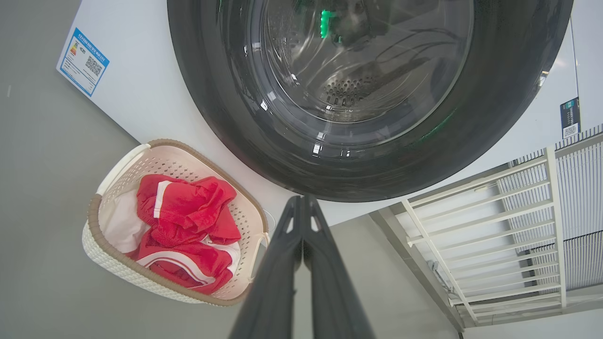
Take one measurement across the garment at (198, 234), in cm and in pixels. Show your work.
Real size ≈ 16.1 cm
Endpoints: (147, 231), (240, 237)
Apparent size = sqrt((240 - 147)^2 + (237 - 231)^2) = 93 px
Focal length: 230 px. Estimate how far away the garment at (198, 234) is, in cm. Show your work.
Distance = focal length * real size / apparent size = 230 * 16.1 / 93 = 39.8 cm
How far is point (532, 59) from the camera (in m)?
0.255
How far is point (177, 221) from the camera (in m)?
0.384
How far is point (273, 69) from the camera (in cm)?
38.1
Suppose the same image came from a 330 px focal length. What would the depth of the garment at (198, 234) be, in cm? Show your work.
Distance = focal length * real size / apparent size = 330 * 16.1 / 93 = 57.1 cm
